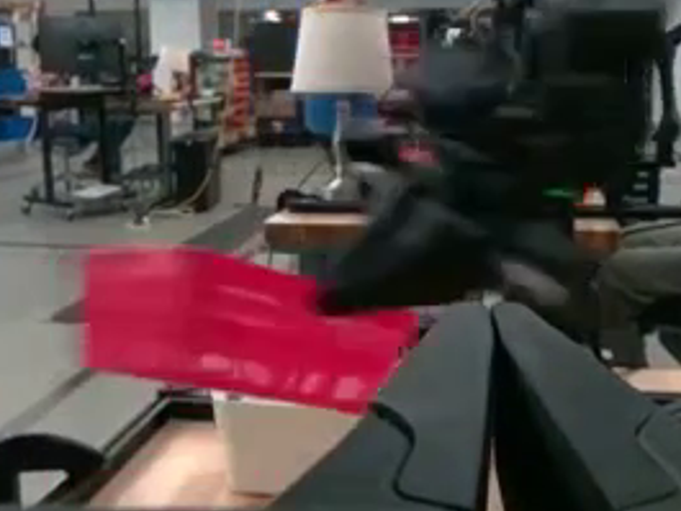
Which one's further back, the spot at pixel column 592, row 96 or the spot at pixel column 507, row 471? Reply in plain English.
The spot at pixel column 592, row 96 is deeper.
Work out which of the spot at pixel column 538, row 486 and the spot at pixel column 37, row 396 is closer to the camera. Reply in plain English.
That would be the spot at pixel column 538, row 486.
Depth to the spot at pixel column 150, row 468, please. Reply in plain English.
Its depth is about 74.9 centimeters.
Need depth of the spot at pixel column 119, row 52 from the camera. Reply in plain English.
That's 569.2 centimeters.
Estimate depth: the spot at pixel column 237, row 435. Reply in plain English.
The depth is 68.3 centimeters.
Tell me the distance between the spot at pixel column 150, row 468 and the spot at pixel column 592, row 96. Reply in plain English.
Approximately 52.9 centimeters.
